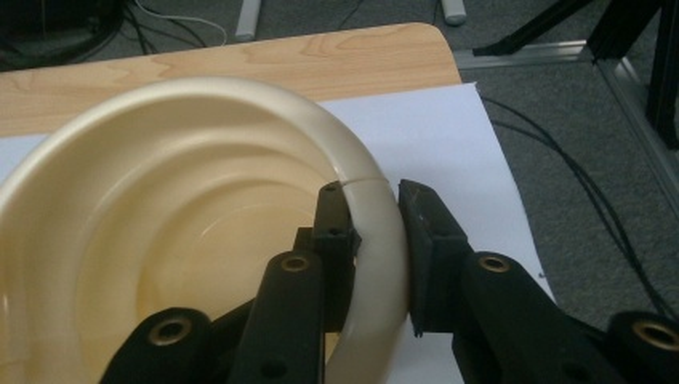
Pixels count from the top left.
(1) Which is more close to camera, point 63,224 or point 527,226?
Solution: point 63,224
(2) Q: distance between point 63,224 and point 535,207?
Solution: 97.5cm
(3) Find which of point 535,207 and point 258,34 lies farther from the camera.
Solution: point 258,34
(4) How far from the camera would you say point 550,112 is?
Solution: 101.5cm
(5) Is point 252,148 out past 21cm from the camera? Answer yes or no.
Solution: no
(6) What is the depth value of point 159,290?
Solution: 16.4cm
